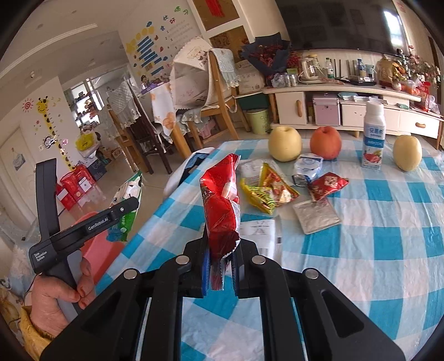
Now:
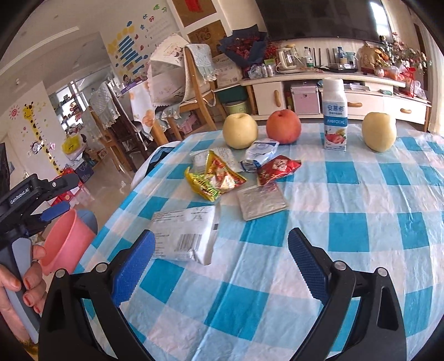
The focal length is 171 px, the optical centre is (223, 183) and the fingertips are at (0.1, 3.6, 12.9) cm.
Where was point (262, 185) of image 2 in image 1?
[316, 201]
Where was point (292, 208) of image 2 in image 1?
[343, 223]
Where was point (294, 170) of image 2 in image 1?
[342, 187]
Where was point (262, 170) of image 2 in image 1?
[314, 186]
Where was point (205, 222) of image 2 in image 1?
[269, 236]
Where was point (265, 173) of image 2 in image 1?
[318, 189]
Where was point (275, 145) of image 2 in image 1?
[320, 160]
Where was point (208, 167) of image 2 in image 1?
[263, 179]
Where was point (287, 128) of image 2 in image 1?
[331, 145]
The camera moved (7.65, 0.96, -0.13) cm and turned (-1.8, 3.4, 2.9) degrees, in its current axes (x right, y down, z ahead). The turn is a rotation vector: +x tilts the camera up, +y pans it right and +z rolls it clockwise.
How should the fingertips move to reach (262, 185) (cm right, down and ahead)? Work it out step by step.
Same point in image 1: (316, 201)
Lens distortion: too large to triangulate
Estimated depth: about 25.4 cm
Right of the camera = (x - centre x) * depth / focal length = (262 - 223) * 25.4 / 171 = 5.8 cm
Down from the camera = (y - centre y) * depth / focal length = (185 - 183) * 25.4 / 171 = 0.3 cm
Offset = (right, down, depth) - fingertips = (5.8, 0.3, 25.4) - (0.1, 3.6, 12.9) = (5.7, -3.3, 12.5) cm
Between the fingers? no
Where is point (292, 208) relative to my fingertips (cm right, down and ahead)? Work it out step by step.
Same point in image 1: (343, 223)
Lens distortion: too large to triangulate
Estimated depth: about 22.0 cm
Right of the camera: about 9.4 cm
Down from the camera: about 3.4 cm
Offset = (right, down, depth) - fingertips = (9.4, 3.4, 22.0) - (0.1, 3.6, 12.9) = (9.3, -0.2, 9.1) cm
Between the fingers? no
